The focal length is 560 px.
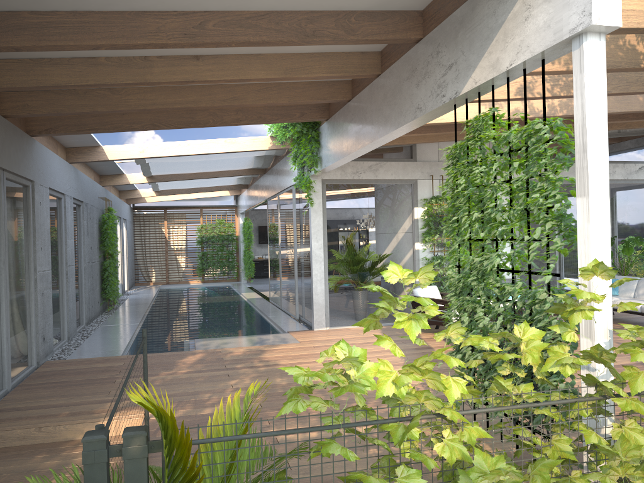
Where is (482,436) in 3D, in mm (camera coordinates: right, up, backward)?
(667, -811, -2325)

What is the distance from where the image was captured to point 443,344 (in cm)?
816

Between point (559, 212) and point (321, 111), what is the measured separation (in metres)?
5.49

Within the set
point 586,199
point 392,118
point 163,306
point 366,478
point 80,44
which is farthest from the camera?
point 163,306

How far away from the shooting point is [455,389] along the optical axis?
2325 mm

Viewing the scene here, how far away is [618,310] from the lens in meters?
2.52

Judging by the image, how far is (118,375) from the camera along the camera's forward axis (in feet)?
22.3

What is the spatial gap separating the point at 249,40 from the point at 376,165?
5547 millimetres

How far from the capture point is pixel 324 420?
260 centimetres

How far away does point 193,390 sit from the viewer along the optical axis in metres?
5.99

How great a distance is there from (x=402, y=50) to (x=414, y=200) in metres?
4.85

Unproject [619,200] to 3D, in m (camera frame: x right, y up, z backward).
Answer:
(6.07, 0.83, -11.38)

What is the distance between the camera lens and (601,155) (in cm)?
314

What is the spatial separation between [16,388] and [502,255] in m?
5.47

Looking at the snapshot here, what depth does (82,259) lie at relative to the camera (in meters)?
11.0

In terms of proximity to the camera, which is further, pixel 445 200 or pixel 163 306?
pixel 163 306

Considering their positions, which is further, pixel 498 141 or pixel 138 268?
pixel 138 268

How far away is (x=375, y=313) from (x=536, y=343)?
2.61ft

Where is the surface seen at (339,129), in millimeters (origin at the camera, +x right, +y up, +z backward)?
(252, 1568, -7833)

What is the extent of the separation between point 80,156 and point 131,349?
371 centimetres

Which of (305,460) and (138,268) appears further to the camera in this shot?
(138,268)

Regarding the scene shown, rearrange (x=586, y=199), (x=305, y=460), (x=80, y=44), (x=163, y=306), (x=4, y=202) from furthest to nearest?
(x=163, y=306)
(x=4, y=202)
(x=80, y=44)
(x=305, y=460)
(x=586, y=199)

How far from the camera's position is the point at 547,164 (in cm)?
355
